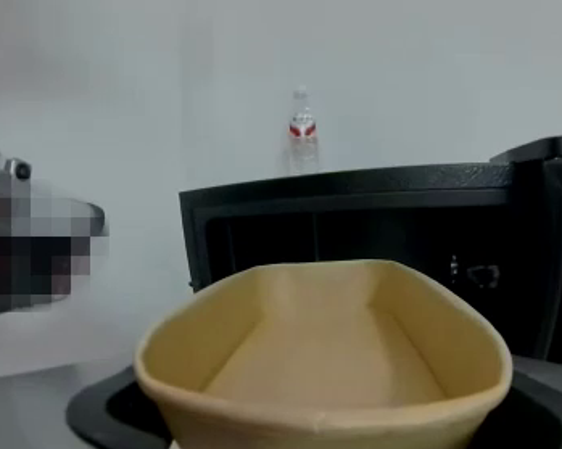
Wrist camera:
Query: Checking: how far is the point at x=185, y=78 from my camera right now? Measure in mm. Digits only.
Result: 704
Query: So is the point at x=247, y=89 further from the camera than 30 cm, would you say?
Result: Yes.
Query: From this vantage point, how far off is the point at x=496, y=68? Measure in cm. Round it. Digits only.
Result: 35
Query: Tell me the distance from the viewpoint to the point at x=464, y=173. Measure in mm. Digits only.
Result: 151
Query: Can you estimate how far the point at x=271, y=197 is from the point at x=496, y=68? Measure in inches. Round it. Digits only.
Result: 23
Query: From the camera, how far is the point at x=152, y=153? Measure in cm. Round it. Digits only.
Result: 61
